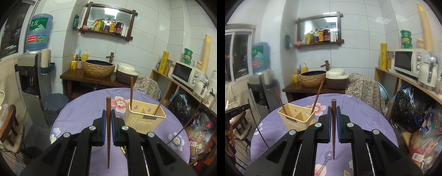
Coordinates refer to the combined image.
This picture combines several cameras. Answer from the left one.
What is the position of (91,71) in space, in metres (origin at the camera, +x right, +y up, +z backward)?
(-0.173, 0.196, -0.826)

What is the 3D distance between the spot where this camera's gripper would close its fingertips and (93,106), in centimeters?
33.1

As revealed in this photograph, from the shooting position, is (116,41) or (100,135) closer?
(100,135)

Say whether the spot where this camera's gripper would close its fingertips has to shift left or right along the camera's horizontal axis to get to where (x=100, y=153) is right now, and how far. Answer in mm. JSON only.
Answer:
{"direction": "left", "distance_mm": 29}

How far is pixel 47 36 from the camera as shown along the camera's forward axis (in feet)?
1.722

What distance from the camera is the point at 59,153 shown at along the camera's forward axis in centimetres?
4.0

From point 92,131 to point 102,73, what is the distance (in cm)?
80.3

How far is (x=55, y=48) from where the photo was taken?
672 mm

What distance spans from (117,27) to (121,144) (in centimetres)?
119.8

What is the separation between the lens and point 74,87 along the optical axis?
3.296 ft

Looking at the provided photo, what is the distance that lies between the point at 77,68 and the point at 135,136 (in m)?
1.140

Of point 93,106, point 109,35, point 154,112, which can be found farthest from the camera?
point 109,35

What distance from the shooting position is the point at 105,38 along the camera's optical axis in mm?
1019

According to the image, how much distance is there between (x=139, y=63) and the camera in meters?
1.227

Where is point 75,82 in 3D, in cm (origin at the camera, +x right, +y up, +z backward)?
(-41.7, 10.6, -97.5)

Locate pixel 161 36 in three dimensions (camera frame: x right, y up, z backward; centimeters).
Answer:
(93.1, 94.6, -99.4)

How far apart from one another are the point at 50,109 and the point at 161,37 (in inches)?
74.18

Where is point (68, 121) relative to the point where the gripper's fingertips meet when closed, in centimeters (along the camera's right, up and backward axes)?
(-17.6, -9.8, -18.8)

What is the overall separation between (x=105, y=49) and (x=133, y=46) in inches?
16.68

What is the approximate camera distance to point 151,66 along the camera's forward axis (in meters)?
1.260

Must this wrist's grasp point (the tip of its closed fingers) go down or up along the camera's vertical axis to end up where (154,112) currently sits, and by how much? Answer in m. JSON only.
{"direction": "down", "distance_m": 0.054}

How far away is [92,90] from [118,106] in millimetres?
741

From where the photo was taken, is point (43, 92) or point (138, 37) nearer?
point (43, 92)

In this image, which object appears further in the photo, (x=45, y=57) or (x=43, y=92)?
(x=43, y=92)

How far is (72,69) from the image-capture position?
97.8 cm

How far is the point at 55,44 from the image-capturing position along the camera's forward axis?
2.146 ft

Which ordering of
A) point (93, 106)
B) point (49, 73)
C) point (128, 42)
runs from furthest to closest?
point (128, 42) → point (49, 73) → point (93, 106)
